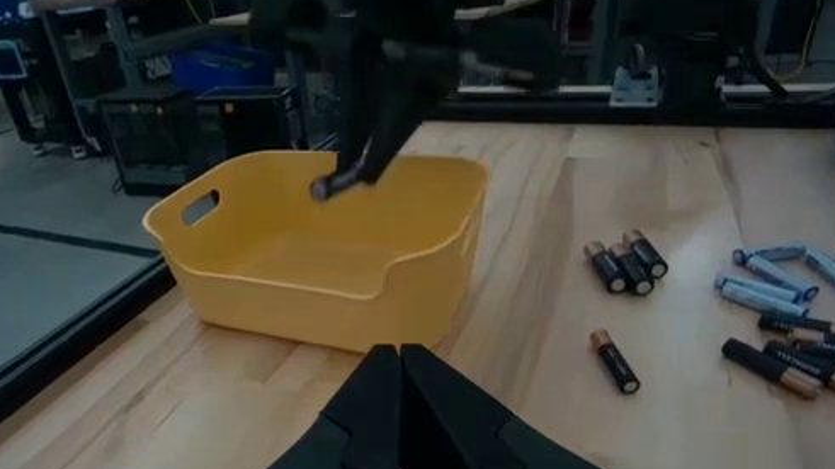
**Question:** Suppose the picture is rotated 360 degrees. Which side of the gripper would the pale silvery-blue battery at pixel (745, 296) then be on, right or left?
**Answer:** Right.

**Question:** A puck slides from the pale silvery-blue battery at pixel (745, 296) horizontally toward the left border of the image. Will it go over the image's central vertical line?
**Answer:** Yes.

